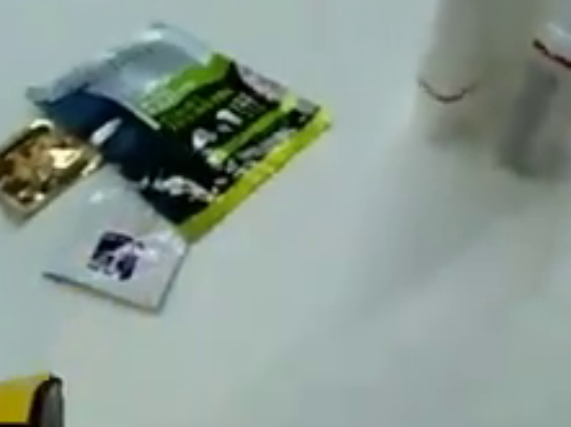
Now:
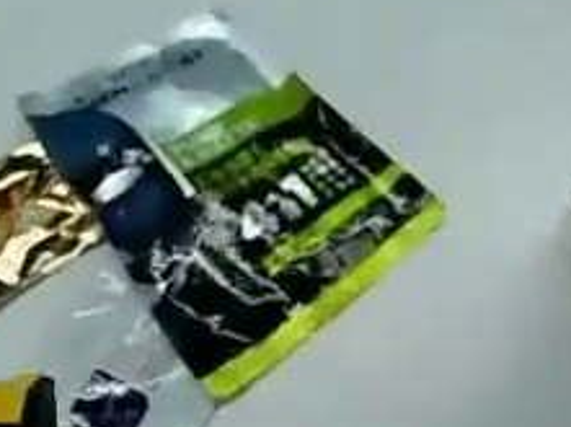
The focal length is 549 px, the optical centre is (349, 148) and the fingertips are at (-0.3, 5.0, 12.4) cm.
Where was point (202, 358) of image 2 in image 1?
[177, 215]
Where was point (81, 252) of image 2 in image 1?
[87, 173]
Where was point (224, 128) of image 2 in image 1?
[173, 89]
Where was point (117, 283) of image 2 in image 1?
[115, 185]
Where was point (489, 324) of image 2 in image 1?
[371, 176]
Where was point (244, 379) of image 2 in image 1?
[207, 224]
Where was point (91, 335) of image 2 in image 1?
[100, 215]
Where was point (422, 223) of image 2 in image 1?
[316, 125]
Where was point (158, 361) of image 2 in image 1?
[147, 223]
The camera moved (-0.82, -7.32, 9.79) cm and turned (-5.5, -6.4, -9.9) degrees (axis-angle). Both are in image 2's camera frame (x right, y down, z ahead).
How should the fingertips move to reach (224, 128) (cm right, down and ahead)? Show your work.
In image 1: (173, 89)
Lens distortion: small
Corrected for the turn = (173, 89) rotated by (5.5, 6.4, 9.9) degrees = (253, 14)
Shift in y = 14 - 128 = -114 px
Pixels from centre = 14 - 148 = -134 px
Depth = (focal length * move down - pixels from centre * move ahead) / shift = (549 * (-7.32) - (-134) * 9.79) / (-114) = (-4018.68 - (-1311.86)) / (-114) = -2706.82 / (-114) = 23.7 cm
Right of the camera = (x - centre x) * depth / focal length = (224 - 349) * 23.7 / 549 = -5.4 cm
Down from the camera = (y - centre y) * depth / focal length = (128 - 148) * 23.7 / 549 = -0.9 cm
From the fingertips = (right, down, depth) - fingertips = (-5.4, -0.9, 23.7) - (-0.3, 5.0, 12.4) = (-5.1, -5.9, 11.3) cm
Would closing now pinch that exact spot? no
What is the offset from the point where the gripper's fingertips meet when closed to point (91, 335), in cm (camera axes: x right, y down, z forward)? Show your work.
In image 1: (100, 215)
Lens distortion: too large to triangulate
Depth: about 16.4 cm
Right of the camera: about -8.8 cm
Down from the camera: about 6.3 cm
From the fingertips = (right, down, depth) - fingertips = (-8.8, 6.3, 16.4) - (-0.3, 5.0, 12.4) = (-8.5, 1.3, 4.0) cm
Would closing now pinch that exact spot? no
